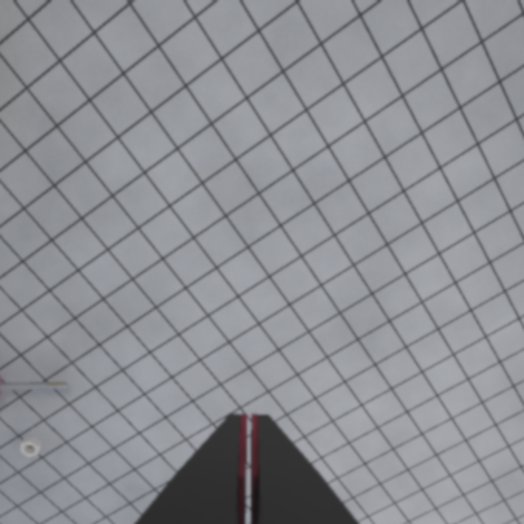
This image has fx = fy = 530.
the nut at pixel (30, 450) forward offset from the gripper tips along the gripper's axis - 13.2 cm.
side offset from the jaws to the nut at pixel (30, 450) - Left by 12.7 cm.
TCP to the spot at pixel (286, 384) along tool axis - 13.9 cm.
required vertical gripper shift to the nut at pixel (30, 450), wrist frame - Down by 11.3 cm.
